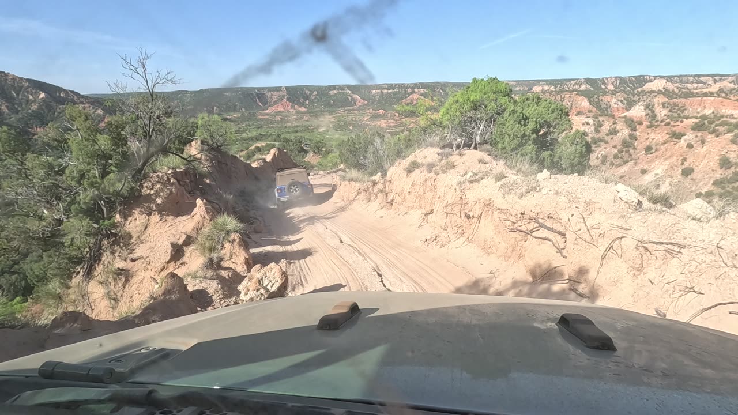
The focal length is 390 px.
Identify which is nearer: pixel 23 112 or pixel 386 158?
pixel 386 158

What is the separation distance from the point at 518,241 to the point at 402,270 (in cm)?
292

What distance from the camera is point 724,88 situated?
4803 cm

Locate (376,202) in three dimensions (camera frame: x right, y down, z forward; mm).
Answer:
(340, -214, 17062)

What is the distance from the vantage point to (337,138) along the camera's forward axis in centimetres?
4509

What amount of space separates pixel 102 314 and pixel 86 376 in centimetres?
867

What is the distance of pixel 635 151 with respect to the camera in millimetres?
36344

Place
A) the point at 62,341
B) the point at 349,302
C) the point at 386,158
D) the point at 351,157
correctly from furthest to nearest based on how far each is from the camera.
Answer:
the point at 351,157, the point at 386,158, the point at 62,341, the point at 349,302

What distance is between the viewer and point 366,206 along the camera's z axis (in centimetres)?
1752

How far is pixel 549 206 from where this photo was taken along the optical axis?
902cm

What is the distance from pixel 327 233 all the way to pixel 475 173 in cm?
541

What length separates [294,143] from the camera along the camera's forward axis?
3931cm

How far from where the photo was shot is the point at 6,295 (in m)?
9.65

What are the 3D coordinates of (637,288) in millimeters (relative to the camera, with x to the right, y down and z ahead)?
(4735, 1429, 6887)

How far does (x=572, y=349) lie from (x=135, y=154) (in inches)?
513

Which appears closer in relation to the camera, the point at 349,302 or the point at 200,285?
the point at 349,302

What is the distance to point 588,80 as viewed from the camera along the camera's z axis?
260ft

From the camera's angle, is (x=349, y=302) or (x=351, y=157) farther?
(x=351, y=157)

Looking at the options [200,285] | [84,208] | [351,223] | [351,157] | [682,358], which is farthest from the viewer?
[351,157]

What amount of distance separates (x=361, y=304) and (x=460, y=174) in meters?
9.90

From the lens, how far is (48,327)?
6.61 metres

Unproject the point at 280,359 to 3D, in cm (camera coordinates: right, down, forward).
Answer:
(-49, 84, 214)

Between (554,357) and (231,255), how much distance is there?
8773mm
